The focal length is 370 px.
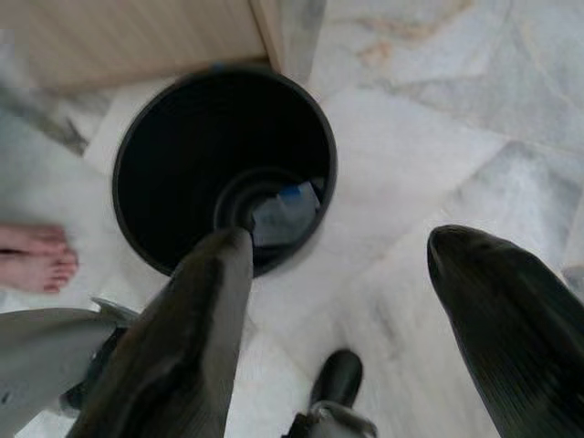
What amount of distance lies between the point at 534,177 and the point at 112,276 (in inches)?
32.28

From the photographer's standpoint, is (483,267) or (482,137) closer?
(483,267)

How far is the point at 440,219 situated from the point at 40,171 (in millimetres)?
852

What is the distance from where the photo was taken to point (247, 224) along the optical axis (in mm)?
701

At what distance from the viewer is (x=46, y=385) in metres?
0.254

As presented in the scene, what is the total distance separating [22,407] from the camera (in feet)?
0.782

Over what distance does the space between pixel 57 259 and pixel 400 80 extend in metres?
0.773

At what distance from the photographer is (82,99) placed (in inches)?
32.89

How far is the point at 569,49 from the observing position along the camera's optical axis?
68.4cm

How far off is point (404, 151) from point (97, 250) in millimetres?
645

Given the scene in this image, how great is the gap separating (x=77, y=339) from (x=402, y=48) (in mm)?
723

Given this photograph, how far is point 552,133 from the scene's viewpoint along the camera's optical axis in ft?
2.185

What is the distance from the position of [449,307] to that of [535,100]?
75.5cm

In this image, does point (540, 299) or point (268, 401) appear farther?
point (268, 401)

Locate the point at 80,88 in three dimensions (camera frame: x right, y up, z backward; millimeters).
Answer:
(-471, 283, -839)

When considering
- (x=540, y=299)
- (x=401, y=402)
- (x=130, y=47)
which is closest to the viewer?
(x=540, y=299)

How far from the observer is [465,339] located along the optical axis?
8.3 centimetres

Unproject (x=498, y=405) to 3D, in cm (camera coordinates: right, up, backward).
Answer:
(4.0, -3.7, -7.1)

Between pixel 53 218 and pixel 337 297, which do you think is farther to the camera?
pixel 53 218

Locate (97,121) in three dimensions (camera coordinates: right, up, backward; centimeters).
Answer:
(-42.5, 20.2, -82.1)

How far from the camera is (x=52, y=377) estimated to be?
0.846ft

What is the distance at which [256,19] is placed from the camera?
66.7 centimetres

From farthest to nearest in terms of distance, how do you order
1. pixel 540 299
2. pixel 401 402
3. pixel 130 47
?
pixel 130 47 > pixel 401 402 > pixel 540 299
